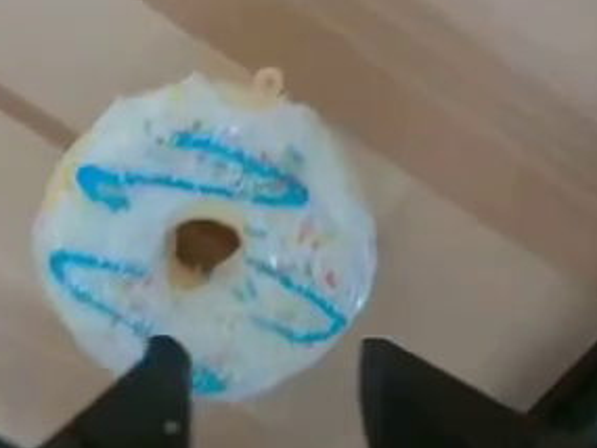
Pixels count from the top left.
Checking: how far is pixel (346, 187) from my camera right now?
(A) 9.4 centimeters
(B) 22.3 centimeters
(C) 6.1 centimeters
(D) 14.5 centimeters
(D) 14.5 centimeters
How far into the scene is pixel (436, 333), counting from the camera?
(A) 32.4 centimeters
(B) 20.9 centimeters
(B) 20.9 centimeters
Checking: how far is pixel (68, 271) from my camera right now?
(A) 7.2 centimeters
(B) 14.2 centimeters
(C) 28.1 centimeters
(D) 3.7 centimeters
(B) 14.2 centimeters
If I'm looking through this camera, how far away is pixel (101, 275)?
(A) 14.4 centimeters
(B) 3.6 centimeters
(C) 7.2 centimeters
(A) 14.4 centimeters
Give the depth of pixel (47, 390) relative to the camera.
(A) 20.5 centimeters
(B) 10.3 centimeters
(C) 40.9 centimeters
(A) 20.5 centimeters
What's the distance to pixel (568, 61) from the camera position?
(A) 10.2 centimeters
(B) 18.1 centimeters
(B) 18.1 centimeters
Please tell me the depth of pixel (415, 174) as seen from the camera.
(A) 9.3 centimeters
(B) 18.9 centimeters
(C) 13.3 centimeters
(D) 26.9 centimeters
(B) 18.9 centimeters
